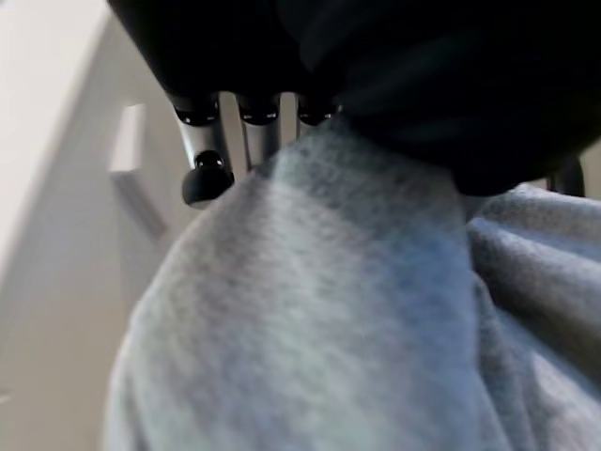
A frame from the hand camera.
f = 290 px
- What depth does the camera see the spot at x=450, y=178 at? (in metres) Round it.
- 0.08 metres
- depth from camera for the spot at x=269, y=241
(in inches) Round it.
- 3 inches
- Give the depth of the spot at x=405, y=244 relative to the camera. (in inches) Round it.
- 3 inches
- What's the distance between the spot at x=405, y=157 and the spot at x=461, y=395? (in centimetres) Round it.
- 6 centimetres
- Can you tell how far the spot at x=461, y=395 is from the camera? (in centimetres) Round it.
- 6 centimetres
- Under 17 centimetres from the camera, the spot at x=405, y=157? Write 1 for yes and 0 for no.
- 1
